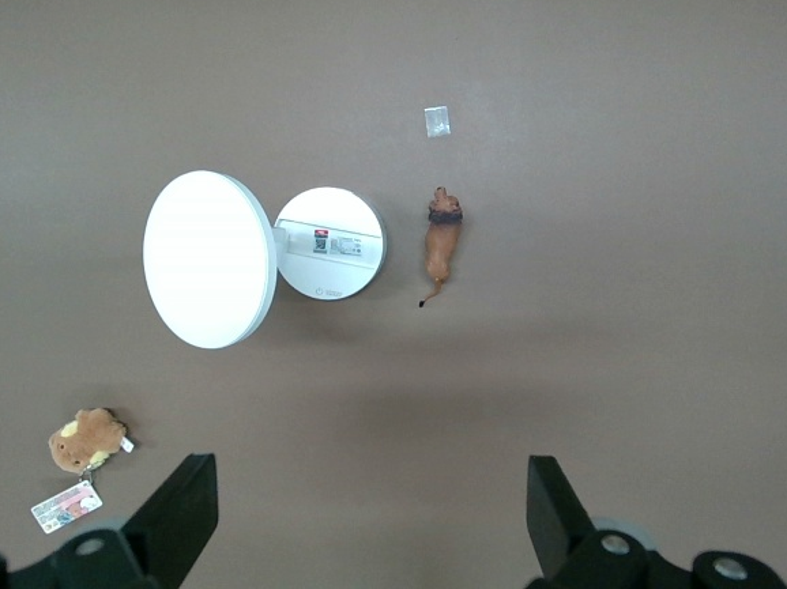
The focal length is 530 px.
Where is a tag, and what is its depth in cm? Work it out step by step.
Position in the image: (81, 499)
Endpoints: (38, 521), (96, 491)
Apparent span = √((96 - 38)² + (521 - 491)²) = 65 px
Real span ≈ 8.1 cm
Distance = focal length · real span / apparent span = 530 · 8.1 / 65 = 66.0 cm
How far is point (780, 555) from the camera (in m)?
0.574
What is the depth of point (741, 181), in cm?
53.9
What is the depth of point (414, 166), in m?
0.563
